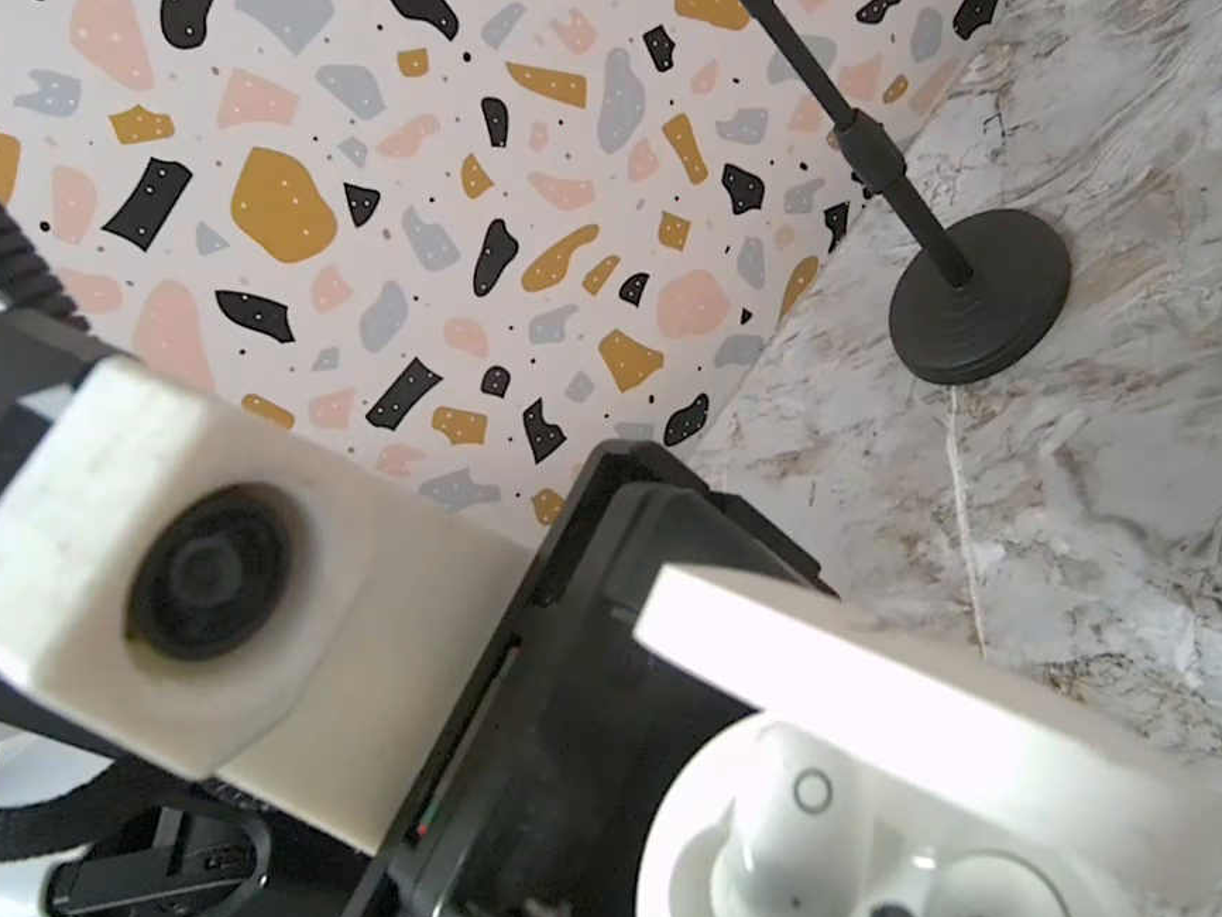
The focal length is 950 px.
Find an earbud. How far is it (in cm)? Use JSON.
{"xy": [789, 871], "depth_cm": 10.5}
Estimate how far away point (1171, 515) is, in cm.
44.0
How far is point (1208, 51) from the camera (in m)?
0.57
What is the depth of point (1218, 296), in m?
0.48
